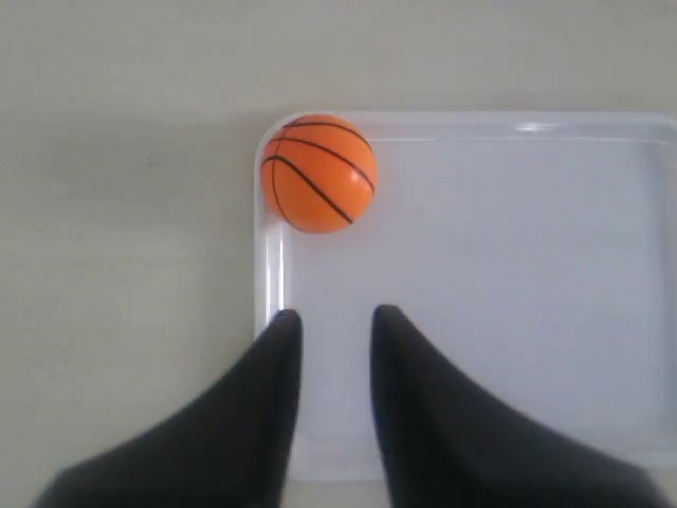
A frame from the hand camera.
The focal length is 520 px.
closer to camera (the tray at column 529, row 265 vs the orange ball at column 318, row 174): The orange ball
